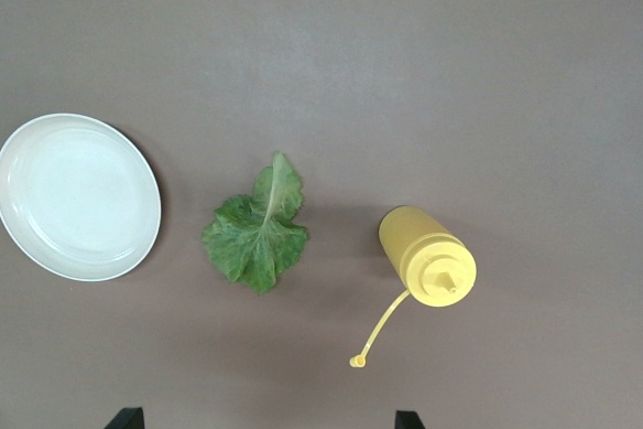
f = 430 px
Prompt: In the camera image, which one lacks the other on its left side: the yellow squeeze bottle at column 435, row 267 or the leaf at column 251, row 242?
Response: the leaf

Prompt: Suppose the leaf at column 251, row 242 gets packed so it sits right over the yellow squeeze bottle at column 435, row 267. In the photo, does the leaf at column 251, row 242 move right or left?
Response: right

